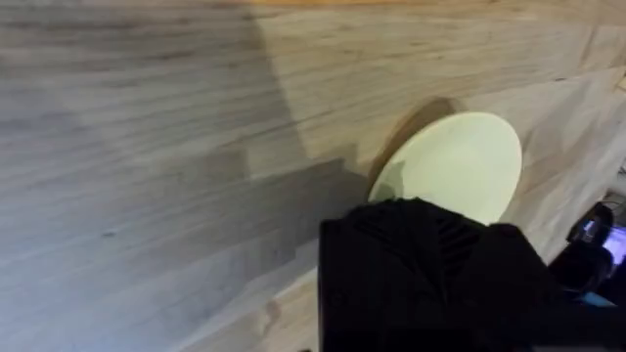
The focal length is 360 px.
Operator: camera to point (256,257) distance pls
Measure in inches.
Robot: 6.4 in.
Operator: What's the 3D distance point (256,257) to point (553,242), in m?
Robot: 0.741 m.
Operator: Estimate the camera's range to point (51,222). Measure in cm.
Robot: 10.0 cm.
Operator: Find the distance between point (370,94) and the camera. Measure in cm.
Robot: 16.5 cm.
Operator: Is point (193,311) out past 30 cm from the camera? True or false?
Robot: False.
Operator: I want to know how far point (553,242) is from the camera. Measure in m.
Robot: 0.700 m.
